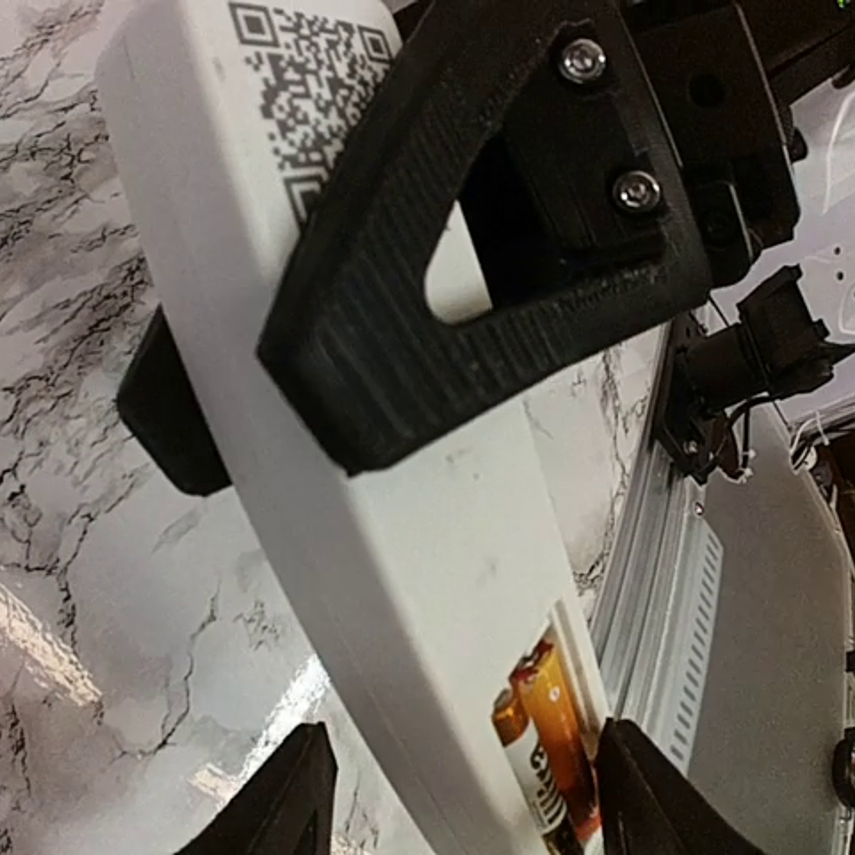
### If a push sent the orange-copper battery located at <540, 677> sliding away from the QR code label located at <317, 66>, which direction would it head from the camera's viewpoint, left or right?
right

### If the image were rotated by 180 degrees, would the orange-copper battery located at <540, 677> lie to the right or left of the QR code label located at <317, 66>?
left

